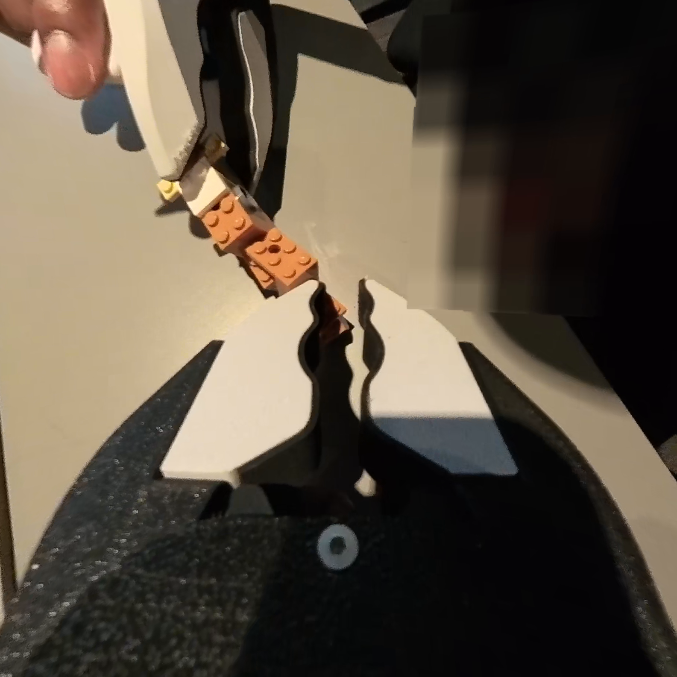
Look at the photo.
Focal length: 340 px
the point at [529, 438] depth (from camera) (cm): 7
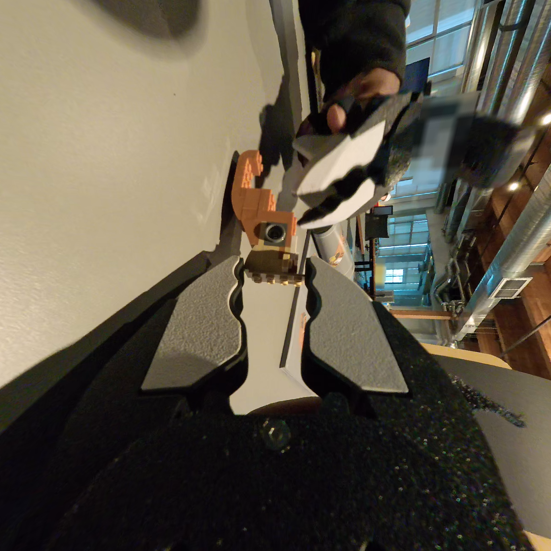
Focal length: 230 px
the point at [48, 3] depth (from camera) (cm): 7
